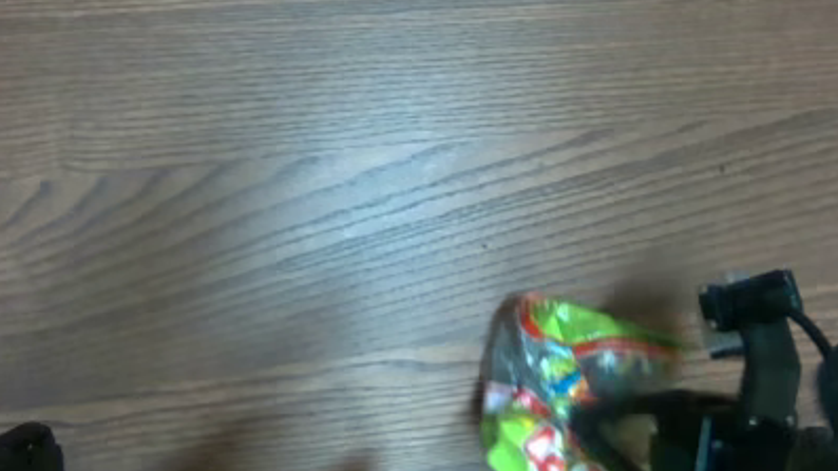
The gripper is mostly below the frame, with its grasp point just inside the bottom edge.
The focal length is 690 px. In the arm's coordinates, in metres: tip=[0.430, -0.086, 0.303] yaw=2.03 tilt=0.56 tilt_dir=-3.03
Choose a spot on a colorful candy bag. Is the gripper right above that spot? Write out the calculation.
Colorful candy bag: pixel (573, 358)
Going straight down, the gripper lands at: (300, 312)
Error right in the picture ≈ 0.160 m
Error up in the picture ≈ -0.026 m
Picture right, in the arm's axes = (cos(yaw), sin(yaw)) = (cos(2.03), sin(2.03)) = (-0.443, 0.896)
Picture up, in the arm's axes = (-sin(yaw), cos(yaw)) = (-0.896, -0.443)
Move = error right × picture right + error up × picture up = 0.160 × (-0.443, 0.896) + (-0.026) × (-0.896, -0.443) = (-0.048, 0.155) m
New position = tip + move = (0.430, -0.086) + (-0.048, 0.155) = (0.382, 0.069) m
Distance to move = √((-0.048)² + 0.155²) = 0.162 m
Lined up (within 0.02 m)? 0.162 ≥ 0.02, so no
